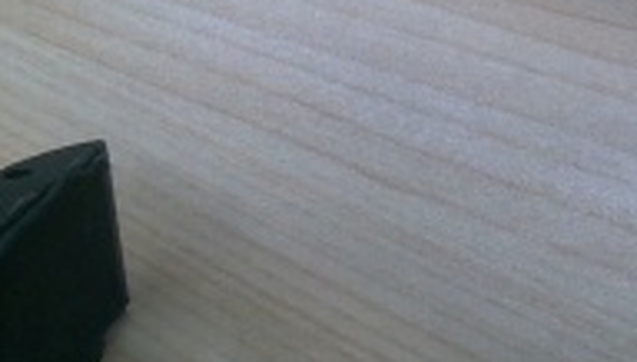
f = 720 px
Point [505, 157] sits 10.4 cm from the camera.
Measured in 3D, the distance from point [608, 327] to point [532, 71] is 3.9 cm.
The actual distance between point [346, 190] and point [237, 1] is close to 3.8 cm.
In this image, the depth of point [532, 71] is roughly 10.8 cm.
